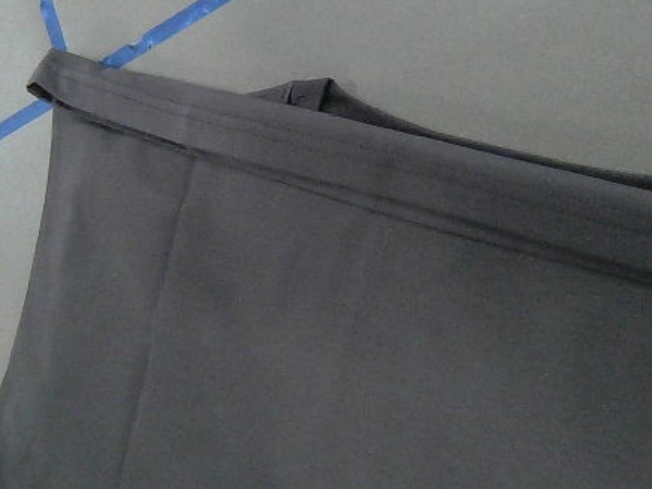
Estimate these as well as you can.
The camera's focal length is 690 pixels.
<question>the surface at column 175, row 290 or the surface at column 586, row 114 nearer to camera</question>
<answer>the surface at column 586, row 114</answer>
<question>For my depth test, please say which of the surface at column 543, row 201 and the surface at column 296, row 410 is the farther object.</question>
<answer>the surface at column 296, row 410</answer>
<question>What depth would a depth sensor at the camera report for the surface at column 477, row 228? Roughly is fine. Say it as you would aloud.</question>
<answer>thirty-one centimetres</answer>
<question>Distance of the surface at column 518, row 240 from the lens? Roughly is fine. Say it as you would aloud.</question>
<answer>thirty centimetres</answer>
